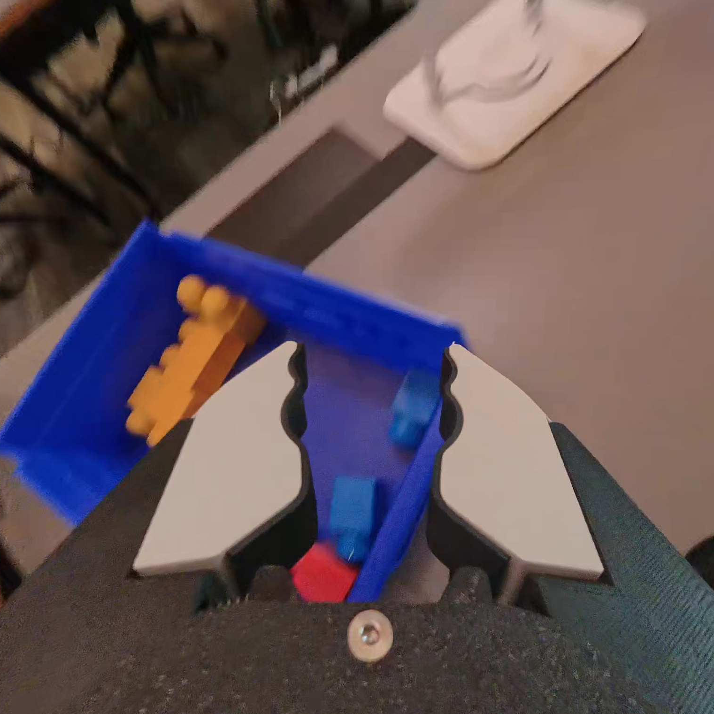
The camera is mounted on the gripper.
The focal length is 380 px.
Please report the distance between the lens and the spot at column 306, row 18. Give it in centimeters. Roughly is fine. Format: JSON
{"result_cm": 169}

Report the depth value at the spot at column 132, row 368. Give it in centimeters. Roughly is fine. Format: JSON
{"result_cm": 36}

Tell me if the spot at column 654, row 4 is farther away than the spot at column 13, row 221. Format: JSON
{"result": false}

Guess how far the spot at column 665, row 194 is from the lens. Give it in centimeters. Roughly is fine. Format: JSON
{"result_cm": 31}

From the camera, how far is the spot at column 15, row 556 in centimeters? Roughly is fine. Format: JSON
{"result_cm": 38}

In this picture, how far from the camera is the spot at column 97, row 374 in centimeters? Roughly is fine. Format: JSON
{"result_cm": 33}

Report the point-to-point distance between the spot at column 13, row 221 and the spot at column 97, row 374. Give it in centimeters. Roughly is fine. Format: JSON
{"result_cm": 194}

